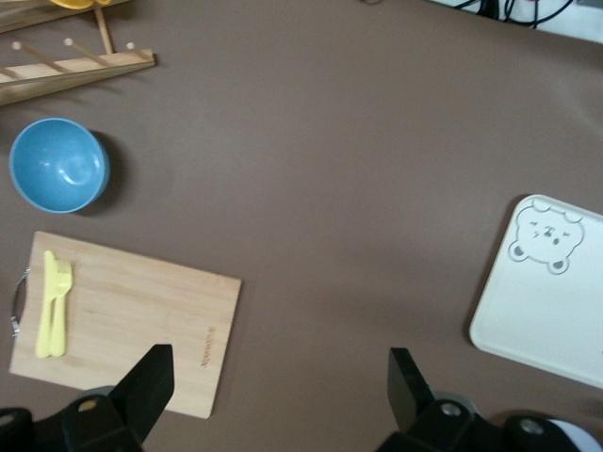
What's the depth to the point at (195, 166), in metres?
approximately 0.57 m
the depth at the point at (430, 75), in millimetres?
approximately 566 mm
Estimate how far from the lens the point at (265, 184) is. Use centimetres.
approximately 58 cm
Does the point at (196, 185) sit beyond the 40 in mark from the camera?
no
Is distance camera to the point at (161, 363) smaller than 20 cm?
yes
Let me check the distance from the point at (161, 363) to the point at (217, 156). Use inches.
approximately 19 in
